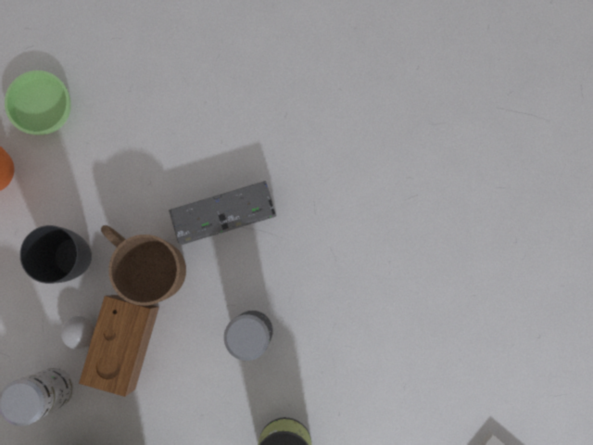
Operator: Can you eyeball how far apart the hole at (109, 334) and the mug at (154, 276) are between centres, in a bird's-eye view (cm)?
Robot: 9.1 centimetres
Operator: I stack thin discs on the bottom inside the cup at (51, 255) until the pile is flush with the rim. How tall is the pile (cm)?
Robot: 10.7 centimetres
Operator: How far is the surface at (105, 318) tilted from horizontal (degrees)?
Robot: 0 degrees
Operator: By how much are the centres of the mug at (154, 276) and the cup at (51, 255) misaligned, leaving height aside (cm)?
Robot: 11.1 centimetres
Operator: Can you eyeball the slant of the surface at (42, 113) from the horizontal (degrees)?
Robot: 0 degrees
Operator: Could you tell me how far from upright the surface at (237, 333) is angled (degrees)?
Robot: 90 degrees
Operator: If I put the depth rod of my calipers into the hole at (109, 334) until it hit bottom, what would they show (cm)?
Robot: 0.4 centimetres
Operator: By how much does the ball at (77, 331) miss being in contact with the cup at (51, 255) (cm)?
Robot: 4.8 centimetres
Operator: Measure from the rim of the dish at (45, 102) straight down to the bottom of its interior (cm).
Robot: 2.0 centimetres
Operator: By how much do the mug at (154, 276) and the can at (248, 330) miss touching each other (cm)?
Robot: 8.0 centimetres
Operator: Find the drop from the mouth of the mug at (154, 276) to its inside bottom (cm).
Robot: 8.0 centimetres
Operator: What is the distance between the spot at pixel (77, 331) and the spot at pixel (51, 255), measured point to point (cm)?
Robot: 11.0 centimetres
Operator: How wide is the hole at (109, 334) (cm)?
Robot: 1.5 centimetres
